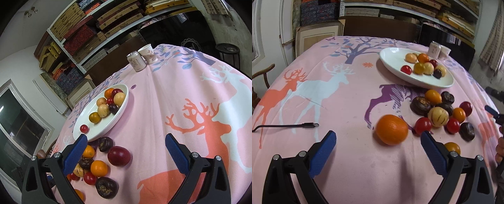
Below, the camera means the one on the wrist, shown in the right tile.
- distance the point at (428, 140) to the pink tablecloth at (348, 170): 0.10 m
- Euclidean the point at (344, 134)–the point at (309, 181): 0.11 m
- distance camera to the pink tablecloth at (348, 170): 0.11 m
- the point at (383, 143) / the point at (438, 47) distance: 0.55 m
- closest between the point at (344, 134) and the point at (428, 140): the point at (428, 140)
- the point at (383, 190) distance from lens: 0.10 m
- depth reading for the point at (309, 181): 0.04 m
